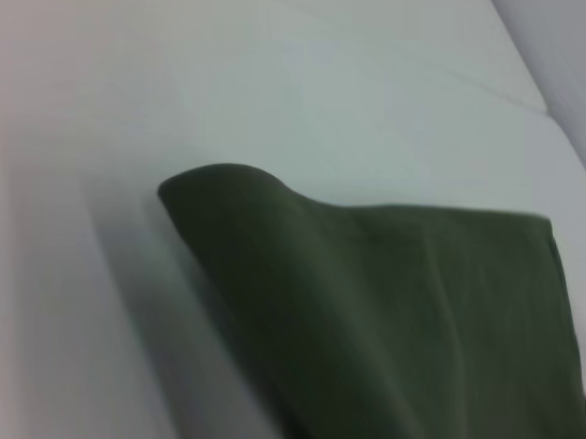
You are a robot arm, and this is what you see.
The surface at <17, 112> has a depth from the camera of 0.228 m.
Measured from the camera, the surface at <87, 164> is 0.238 m away.
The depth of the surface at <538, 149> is 0.662 m.
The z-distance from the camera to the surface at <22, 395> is 0.179 m.
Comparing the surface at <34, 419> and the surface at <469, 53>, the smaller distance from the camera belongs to the surface at <34, 419>.
